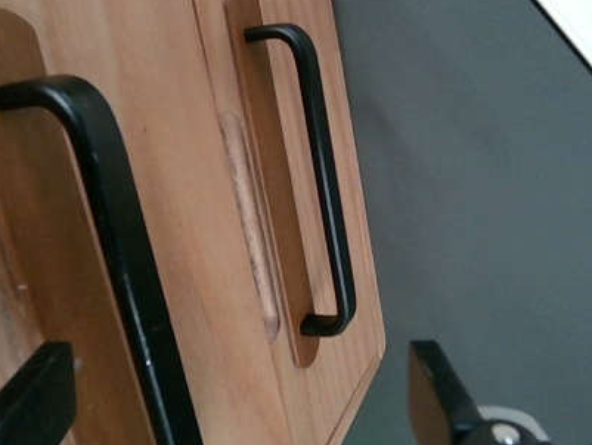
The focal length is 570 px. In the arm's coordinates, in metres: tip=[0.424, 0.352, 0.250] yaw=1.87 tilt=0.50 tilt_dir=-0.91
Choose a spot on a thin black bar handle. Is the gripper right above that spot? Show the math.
Thin black bar handle: at (325, 325)
Going straight down, the gripper lands at: (440, 127)
Error right in the image ≈ -0.031 m
Error up in the image ≈ -0.088 m
Image right, in the arm's axes = (cos(yaw), sin(yaw)) = (cos(1.87), sin(1.87)) = (-0.295, 0.956)
Image up, in the arm's axes = (-sin(yaw), cos(yaw)) = (-0.956, -0.295)
Move = error right · image right + error up · image up = -0.031 · (-0.295, 0.956) + (-0.088) · (-0.956, -0.295) = (0.093, -0.004) m
Target = tip + move = (0.424, 0.352) + (0.093, -0.004) = (0.517, 0.348) m
Length of the move = √(0.093² + (-0.004)²) = 0.093 m
Lined up (within 0.02 m)? 0.093 ≥ 0.02, so no
